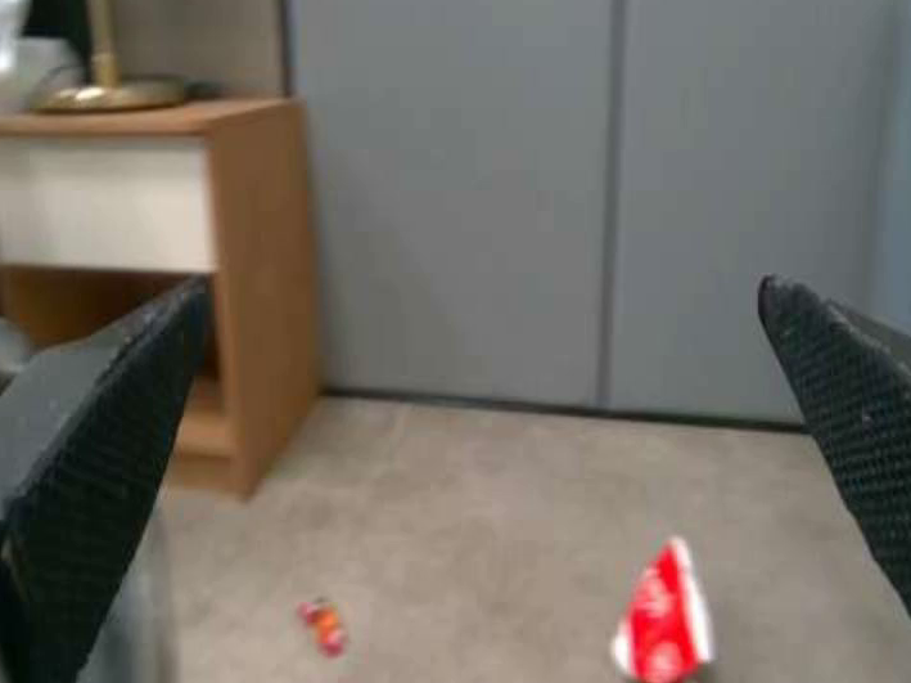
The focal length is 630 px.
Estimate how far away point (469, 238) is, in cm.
116.2
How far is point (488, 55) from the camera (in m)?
1.071
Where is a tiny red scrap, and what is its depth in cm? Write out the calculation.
Position in the image: (321, 627)
Edge pixels: (312, 602), (341, 653)
Size in pixels = sqrt((341 - 312)**2 + (653 - 602)**2) = 59 px
True size ~ 7.2 cm
Distance from the camera = focal length * true size / size in pixels = 630 * 7.2 / 59 = 76.9 cm
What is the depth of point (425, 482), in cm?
103.6
